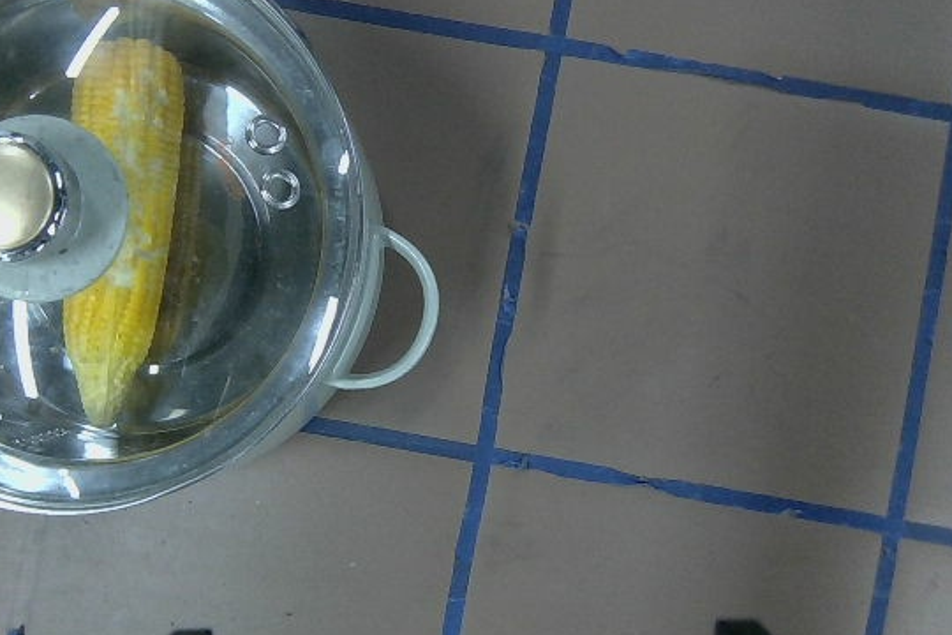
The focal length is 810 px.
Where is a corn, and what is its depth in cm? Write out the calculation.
Pixel: (131, 82)
Opposite edges: (114, 421), (130, 38)
Apparent size = sqrt((130 - 114)^2 + (421 - 38)^2) = 383 px
Real size: about 18.2 cm
Distance from the camera = focal length * real size / apparent size = 810 * 18.2 / 383 = 38.5 cm
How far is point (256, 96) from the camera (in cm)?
38.9
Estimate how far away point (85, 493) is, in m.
0.339
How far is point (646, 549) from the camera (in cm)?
46.5
